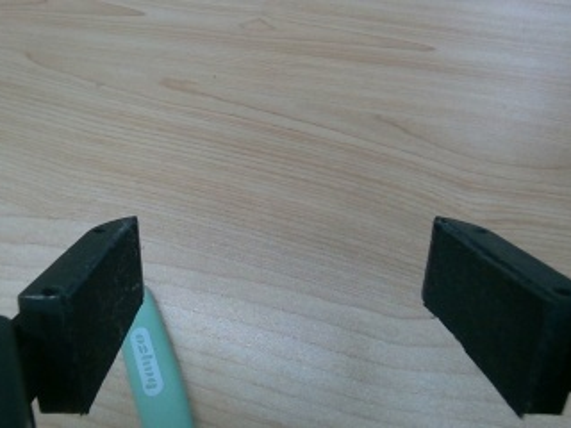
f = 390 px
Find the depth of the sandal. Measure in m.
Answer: not in view
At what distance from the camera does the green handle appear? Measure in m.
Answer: 0.136
